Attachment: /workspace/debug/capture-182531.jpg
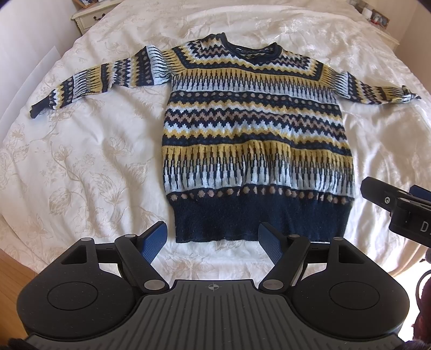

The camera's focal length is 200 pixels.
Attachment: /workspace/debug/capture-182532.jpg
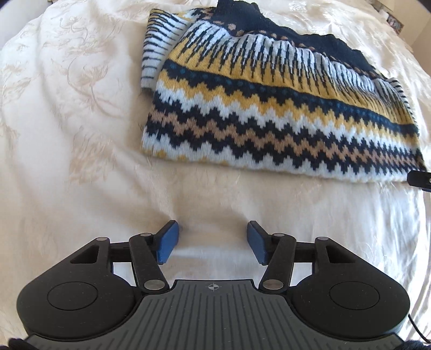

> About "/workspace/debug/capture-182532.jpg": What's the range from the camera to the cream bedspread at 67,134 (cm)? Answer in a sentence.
The range from the camera to the cream bedspread at 67,134 is 14.5 centimetres.
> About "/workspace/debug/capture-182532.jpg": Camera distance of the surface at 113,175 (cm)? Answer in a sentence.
Measured from the camera, the surface at 113,175 is 14.3 centimetres away.
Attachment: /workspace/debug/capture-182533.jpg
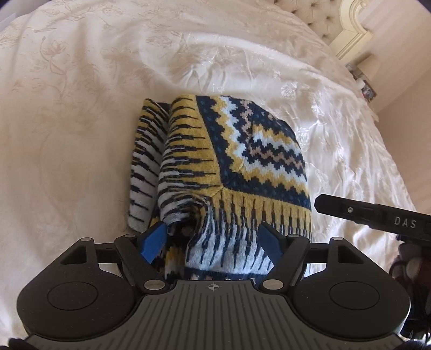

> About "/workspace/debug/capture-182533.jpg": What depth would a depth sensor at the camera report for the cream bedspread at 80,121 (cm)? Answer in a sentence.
The camera is separated from the cream bedspread at 80,121 by 18.7 centimetres.
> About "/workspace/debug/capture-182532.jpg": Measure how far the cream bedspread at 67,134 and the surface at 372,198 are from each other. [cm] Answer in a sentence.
A straight line from the cream bedspread at 67,134 to the surface at 372,198 would be 30.3 centimetres long.
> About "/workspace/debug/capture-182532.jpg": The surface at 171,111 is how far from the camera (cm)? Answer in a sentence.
The camera sees the surface at 171,111 at a depth of 15.6 centimetres.
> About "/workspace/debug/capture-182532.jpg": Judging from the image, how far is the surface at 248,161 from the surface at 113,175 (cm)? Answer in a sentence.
The surface at 248,161 and the surface at 113,175 are 10.8 centimetres apart.
